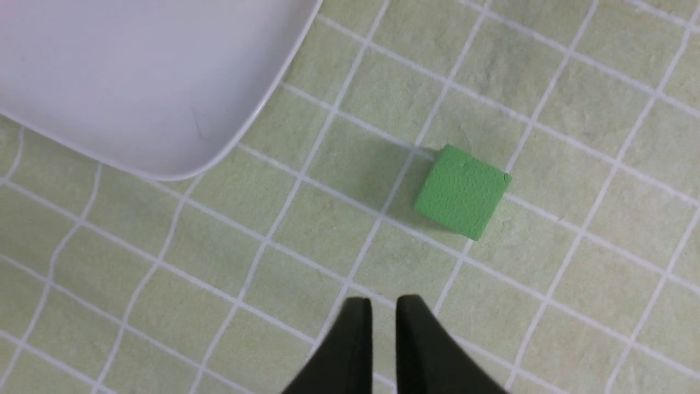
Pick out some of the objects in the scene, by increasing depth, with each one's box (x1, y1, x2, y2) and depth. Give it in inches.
- green cube: [414, 144, 511, 241]; 9.1 in
- white plastic tray: [0, 0, 322, 180]; 10.6 in

